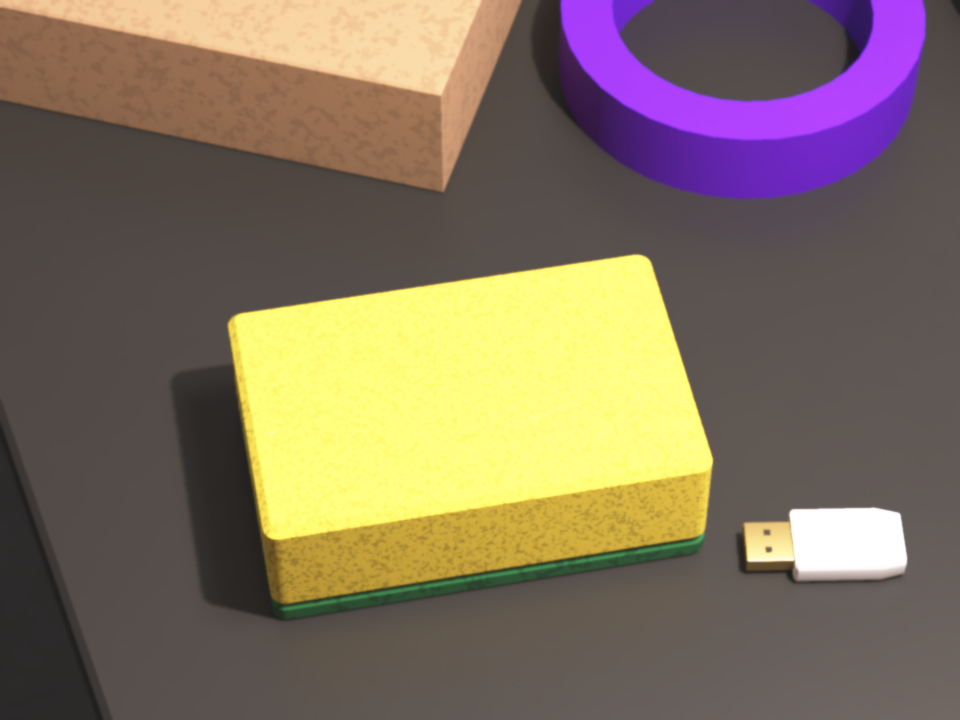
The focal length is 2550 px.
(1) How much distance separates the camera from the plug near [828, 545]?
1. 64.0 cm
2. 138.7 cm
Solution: 1
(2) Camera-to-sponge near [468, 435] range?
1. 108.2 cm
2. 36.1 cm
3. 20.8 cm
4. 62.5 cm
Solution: 4
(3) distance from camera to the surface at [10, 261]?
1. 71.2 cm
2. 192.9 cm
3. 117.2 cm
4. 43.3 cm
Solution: 1
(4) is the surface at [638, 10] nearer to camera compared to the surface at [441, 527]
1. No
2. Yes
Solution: 1
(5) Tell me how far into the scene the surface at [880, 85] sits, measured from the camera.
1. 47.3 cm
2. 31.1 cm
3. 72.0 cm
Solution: 3
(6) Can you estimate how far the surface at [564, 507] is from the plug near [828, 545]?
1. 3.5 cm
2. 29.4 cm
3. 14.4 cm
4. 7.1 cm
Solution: 4
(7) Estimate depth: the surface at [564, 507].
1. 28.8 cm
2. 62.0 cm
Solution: 2
